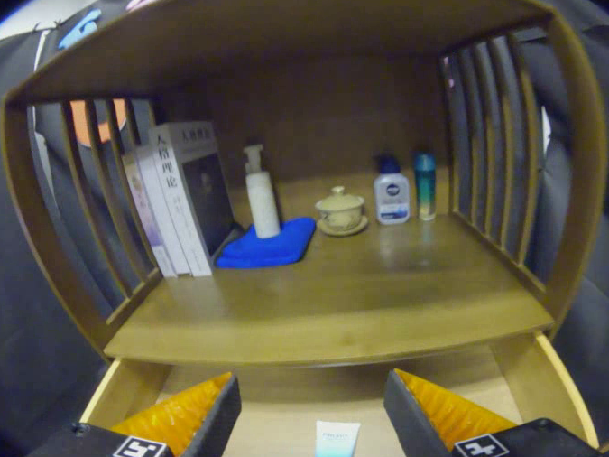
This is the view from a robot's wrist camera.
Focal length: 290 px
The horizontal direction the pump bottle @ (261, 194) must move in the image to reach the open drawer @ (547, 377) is right.
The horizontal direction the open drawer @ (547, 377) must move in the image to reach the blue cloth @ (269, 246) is left.
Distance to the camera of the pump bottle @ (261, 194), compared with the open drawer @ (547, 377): farther.
